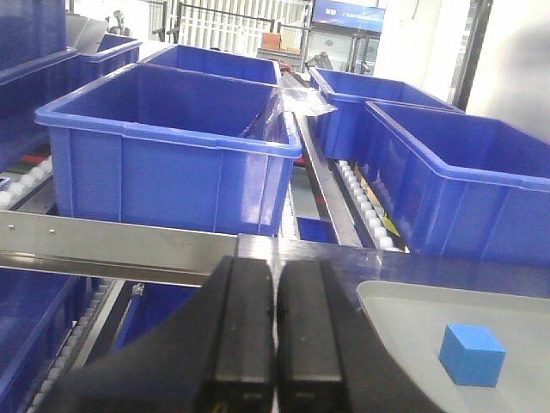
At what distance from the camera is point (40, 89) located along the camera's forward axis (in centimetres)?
85.3

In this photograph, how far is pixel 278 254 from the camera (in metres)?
0.566

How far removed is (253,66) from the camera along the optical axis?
57.23 inches

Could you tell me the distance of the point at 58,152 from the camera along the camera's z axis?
57.4 cm

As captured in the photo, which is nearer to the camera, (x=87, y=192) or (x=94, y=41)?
(x=87, y=192)

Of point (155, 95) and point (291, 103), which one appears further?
point (155, 95)

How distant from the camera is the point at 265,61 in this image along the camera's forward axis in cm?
144.5

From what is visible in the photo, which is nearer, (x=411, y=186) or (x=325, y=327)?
(x=325, y=327)

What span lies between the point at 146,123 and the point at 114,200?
0.449 metres

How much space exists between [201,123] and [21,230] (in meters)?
0.502

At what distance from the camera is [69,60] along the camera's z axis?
95.4cm

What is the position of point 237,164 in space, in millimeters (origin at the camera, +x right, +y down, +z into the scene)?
(-42, -35, 593)

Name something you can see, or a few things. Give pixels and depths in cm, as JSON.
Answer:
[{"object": "shelf", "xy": [104, 245], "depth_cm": 63.1}]

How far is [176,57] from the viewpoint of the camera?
1.416 metres

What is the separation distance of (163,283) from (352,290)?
1.009 feet

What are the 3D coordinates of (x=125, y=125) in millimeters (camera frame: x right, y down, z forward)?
(-185, -84, 555)

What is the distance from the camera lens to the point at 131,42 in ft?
4.416

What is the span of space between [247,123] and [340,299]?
95.1 centimetres
